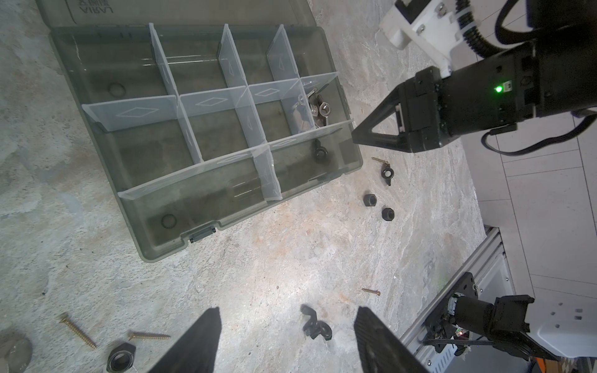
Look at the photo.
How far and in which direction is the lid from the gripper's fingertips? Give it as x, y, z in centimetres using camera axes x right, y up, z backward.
(-20.7, 21.2, -9.9)

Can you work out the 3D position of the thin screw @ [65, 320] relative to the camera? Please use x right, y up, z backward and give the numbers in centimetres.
(-20.6, -10.5, -19.1)

